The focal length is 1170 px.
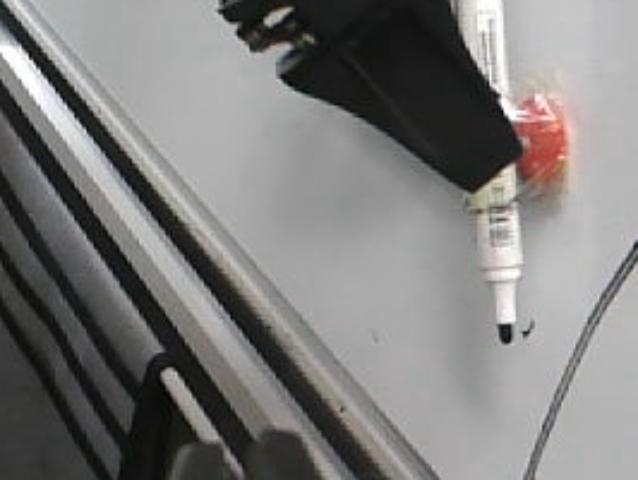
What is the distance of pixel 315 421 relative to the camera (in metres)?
0.530

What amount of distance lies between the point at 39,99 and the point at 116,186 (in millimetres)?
130

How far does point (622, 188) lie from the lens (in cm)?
37.5

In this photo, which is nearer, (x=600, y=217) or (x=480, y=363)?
(x=600, y=217)

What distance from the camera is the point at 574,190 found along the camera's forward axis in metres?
0.392

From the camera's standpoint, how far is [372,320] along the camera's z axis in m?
0.488

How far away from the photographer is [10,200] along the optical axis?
864 millimetres

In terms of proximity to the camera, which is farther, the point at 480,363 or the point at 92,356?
the point at 92,356

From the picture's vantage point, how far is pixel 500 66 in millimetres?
389

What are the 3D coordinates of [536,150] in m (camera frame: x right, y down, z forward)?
(0.071, -0.030, 0.390)

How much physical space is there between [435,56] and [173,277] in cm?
32.5

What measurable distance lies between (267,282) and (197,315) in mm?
65

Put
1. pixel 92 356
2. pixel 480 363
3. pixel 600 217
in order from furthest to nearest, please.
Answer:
pixel 92 356
pixel 480 363
pixel 600 217

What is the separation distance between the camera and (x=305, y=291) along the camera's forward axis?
53.1 cm

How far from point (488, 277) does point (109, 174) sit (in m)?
0.371

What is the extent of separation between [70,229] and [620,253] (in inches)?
18.60

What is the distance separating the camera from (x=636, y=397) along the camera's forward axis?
0.376 m

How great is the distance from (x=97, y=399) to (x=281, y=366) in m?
0.228

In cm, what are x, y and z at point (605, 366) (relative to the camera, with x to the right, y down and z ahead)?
(9.2, 4.0, 38.6)

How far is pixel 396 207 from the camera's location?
471 mm

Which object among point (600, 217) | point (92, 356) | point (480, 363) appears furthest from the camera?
point (92, 356)

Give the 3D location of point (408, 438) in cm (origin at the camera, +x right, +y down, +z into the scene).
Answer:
(3.5, 7.9, 47.2)
